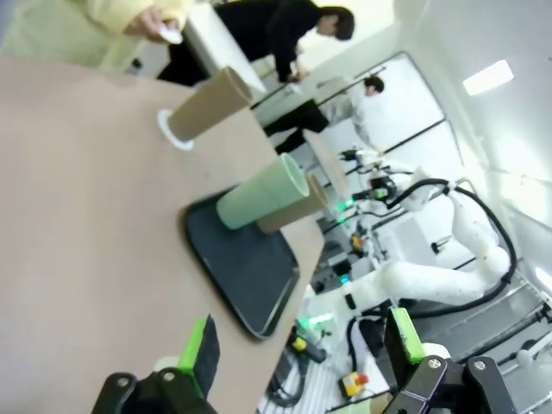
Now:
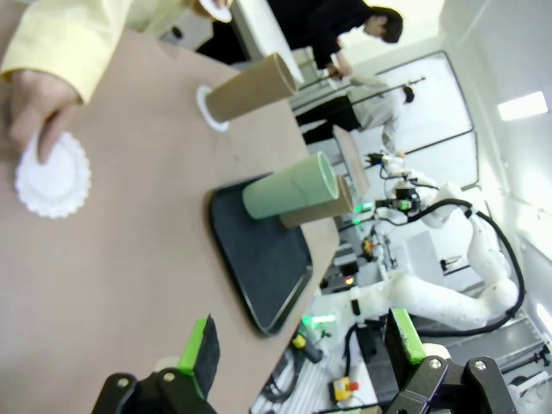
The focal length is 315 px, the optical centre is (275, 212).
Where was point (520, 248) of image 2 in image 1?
[509, 217]
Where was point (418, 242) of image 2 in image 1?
[405, 230]
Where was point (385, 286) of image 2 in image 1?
[376, 276]
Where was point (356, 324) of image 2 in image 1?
[354, 318]
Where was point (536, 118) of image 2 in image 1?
[502, 87]
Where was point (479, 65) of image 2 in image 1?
[438, 46]
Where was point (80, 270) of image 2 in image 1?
[67, 297]
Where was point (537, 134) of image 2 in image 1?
[506, 102]
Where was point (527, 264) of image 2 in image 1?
[518, 231]
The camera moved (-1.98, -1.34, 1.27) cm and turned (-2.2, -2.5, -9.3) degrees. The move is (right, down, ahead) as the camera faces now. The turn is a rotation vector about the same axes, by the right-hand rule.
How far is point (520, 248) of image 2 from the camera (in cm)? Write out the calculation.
Same point in image 1: (509, 217)
Lens distortion: too large to triangulate
Depth ≈ 337.5 cm
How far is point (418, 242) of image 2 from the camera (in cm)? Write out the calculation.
Same point in image 1: (405, 230)
Lens distortion: too large to triangulate
Depth ≈ 240.5 cm
